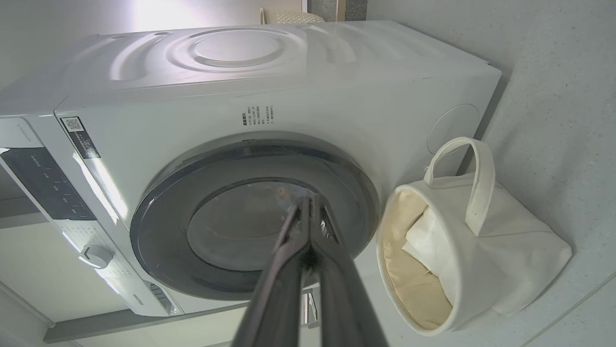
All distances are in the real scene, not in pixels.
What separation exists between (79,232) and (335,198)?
46.1cm

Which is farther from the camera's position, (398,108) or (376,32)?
(376,32)

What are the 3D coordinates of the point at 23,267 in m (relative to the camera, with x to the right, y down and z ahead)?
(-1.600, 0.527, 1.442)

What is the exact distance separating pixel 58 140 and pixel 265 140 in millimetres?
282

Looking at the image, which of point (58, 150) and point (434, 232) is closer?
point (58, 150)

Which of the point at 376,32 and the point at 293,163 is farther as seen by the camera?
the point at 376,32

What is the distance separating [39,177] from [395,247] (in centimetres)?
69.1

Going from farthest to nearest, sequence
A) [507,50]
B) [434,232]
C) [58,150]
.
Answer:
[434,232] > [507,50] > [58,150]

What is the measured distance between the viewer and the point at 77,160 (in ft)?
1.246

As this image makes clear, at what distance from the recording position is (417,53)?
50.8 cm

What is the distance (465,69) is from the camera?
446 mm

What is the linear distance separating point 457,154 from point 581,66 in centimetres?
23.2

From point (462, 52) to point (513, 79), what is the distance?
115mm

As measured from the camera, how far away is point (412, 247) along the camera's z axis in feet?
2.116

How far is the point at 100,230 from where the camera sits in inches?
18.58

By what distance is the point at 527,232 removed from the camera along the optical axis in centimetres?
39.3

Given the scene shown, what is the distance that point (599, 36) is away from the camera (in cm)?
32.2

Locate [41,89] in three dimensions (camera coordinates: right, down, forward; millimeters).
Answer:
(-398, -125, 379)

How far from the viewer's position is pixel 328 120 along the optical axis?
0.425 meters

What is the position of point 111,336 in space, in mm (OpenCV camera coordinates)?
(-1432, 1191, 1928)

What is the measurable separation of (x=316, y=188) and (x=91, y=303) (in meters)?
2.136

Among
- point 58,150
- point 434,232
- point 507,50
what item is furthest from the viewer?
point 434,232

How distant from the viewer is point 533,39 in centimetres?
41.3
